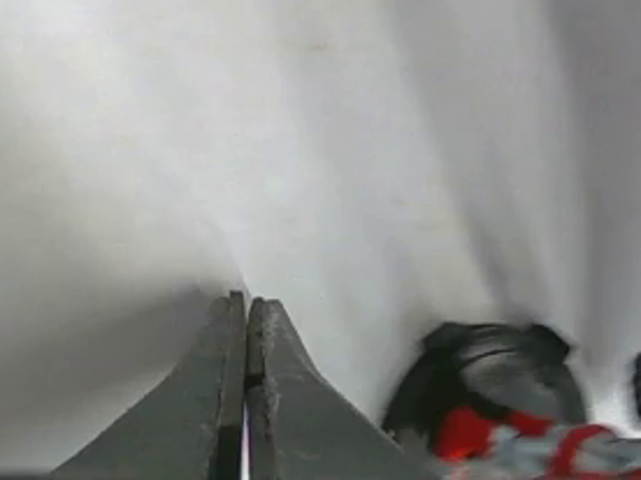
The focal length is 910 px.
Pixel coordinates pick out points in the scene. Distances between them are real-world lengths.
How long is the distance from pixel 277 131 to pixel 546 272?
0.235 feet

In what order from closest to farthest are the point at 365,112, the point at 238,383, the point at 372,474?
the point at 372,474
the point at 238,383
the point at 365,112

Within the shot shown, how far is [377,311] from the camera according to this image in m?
0.173

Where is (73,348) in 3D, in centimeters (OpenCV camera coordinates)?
(-3.9, 1.7, 14.1)

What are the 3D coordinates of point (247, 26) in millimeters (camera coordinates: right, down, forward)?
(-13, -37, 155)

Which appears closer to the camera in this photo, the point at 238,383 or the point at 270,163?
the point at 238,383

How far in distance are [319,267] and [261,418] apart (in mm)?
71

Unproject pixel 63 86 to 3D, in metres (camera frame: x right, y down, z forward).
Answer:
(-0.040, -0.024, 0.138)

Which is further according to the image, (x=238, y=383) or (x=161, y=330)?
(x=161, y=330)

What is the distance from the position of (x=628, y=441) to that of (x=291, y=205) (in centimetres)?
6.9

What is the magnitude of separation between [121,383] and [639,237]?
0.127 metres

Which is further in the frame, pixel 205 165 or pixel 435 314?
pixel 435 314

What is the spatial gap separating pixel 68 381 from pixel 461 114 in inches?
3.63

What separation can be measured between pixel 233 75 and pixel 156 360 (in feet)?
0.164

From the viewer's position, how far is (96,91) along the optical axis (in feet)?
0.463

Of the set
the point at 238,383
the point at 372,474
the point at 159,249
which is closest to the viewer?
the point at 372,474

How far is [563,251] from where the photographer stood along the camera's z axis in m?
0.199

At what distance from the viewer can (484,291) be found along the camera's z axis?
0.613 feet

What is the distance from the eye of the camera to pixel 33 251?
0.137m

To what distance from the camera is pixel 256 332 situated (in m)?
0.128

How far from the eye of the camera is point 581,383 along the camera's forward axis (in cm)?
19.7

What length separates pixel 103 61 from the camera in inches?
5.57

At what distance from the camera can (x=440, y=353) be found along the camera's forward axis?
0.580ft
